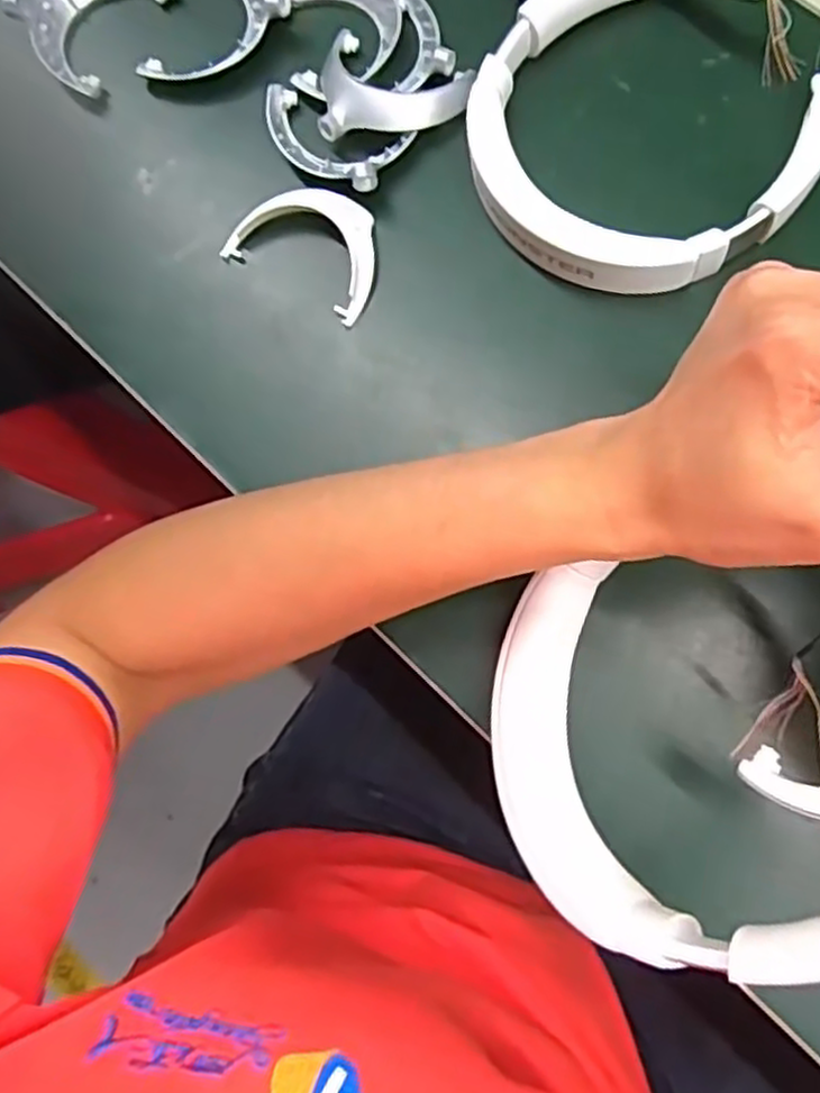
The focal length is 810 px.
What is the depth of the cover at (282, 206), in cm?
35.5
